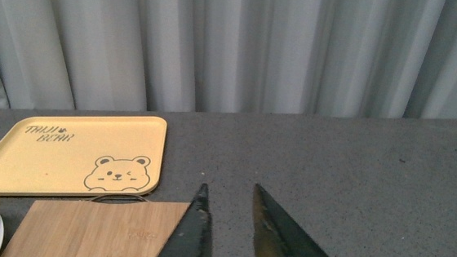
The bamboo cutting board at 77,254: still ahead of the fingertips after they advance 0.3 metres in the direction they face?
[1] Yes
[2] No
[2] No

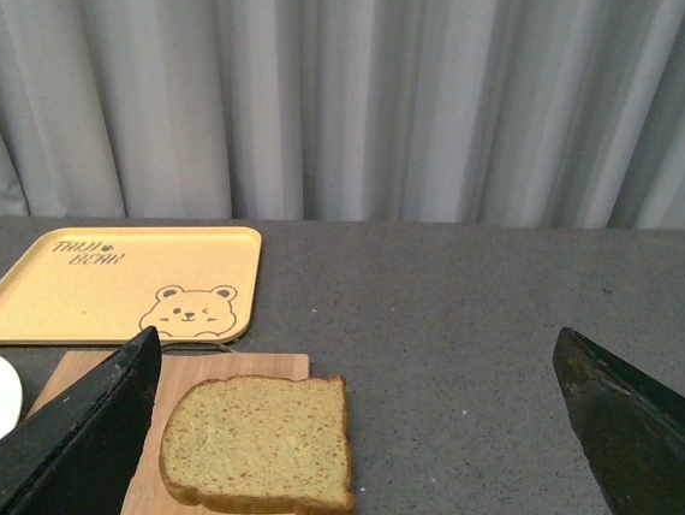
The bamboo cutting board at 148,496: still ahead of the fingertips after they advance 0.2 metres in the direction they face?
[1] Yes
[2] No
[2] No

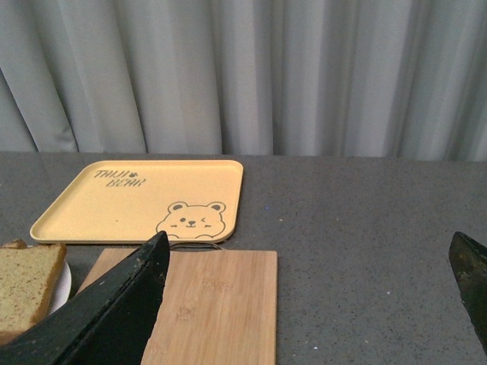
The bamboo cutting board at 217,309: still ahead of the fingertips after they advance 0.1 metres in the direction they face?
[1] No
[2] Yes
[2] Yes

